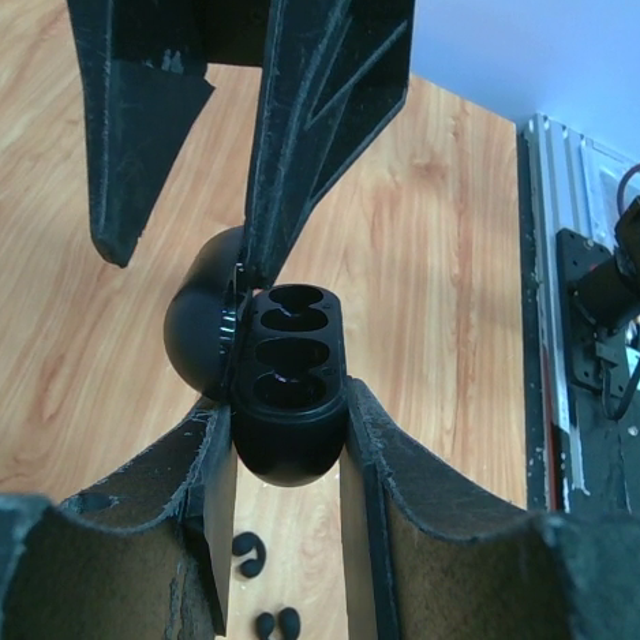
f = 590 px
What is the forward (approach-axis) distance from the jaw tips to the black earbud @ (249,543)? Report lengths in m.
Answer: 0.040 meters
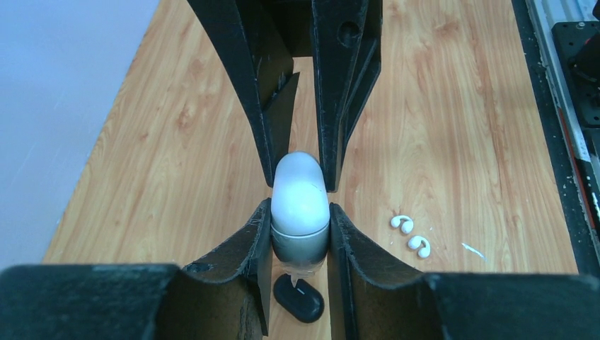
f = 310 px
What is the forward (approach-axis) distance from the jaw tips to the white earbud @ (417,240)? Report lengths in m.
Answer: 0.092 meters
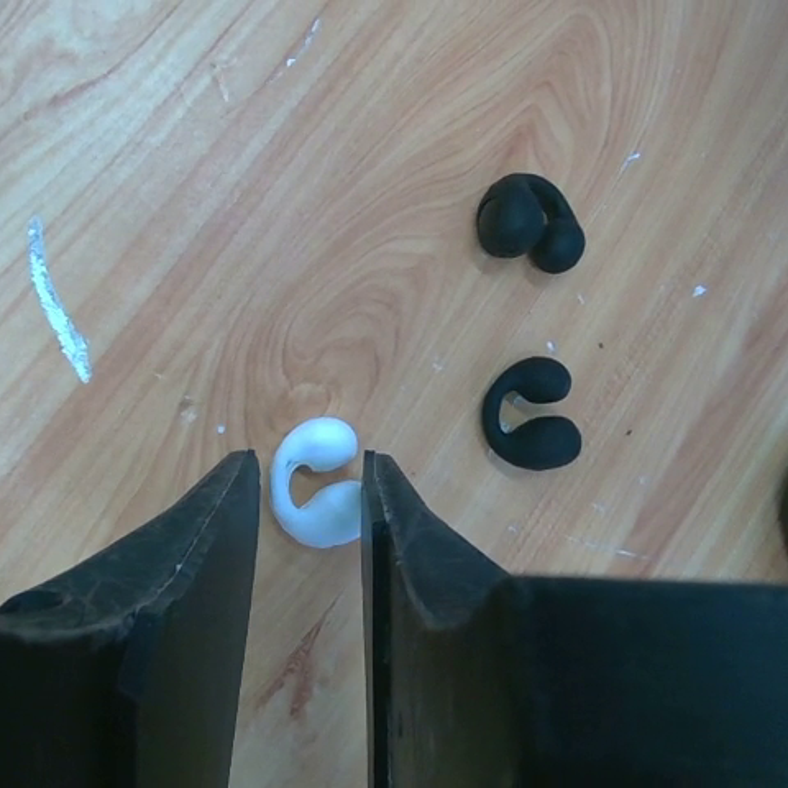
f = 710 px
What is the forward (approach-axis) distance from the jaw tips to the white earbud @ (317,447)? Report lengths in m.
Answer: 0.011 meters
